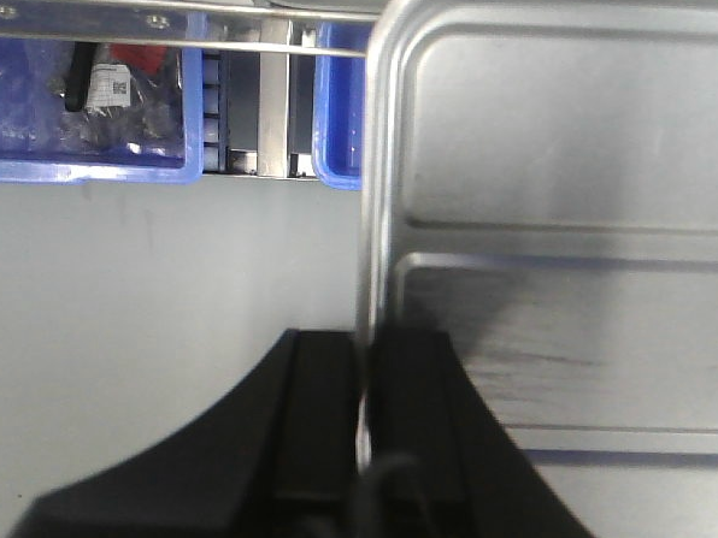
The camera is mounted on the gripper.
Query: What's the distance to the spot at pixel <698, 70> from the camera position?
Result: 116 millimeters
Query: How much depth separates the spot at pixel <429, 65> from the grey floor at <165, 285>?
Result: 822 millimeters
Query: What's the distance from my viewpoint to the spot at pixel <43, 332>?
Result: 941 millimeters
Query: Tell me the distance between the grey floor at <165, 285> and the spot at pixel <602, 330>.
Result: 884 millimeters
Query: Depth comparison between the spot at pixel <29, 395> and the spot at pixel <206, 473>: which is farther?
Result: the spot at pixel <29, 395>
Query: the depth at the spot at pixel <602, 330>?
Result: 128 millimeters
Query: How long would a straight line from the spot at pixel <698, 70> to the spot at pixel <29, 395> be?
Result: 1058 millimeters
